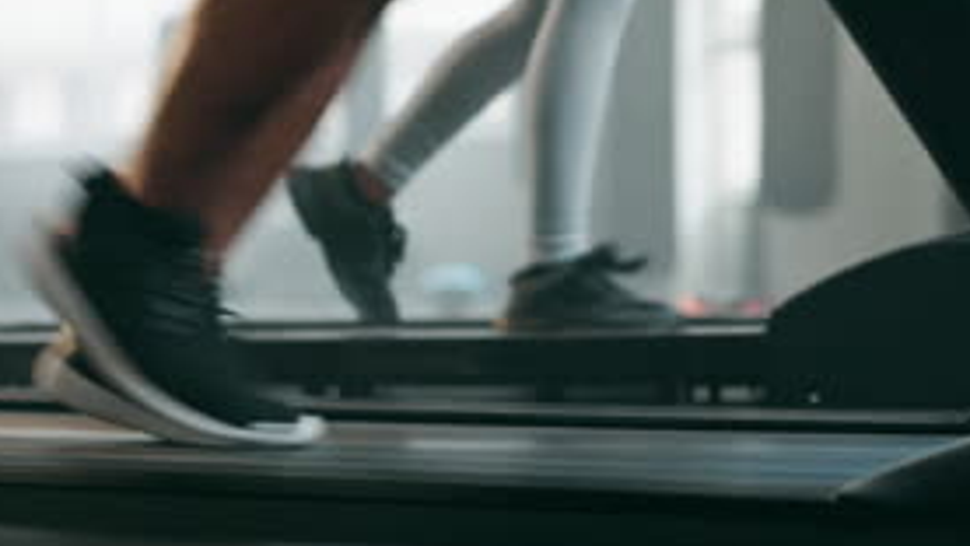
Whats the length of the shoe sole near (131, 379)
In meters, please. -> 0.29
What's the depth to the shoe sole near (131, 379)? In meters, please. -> 2.11
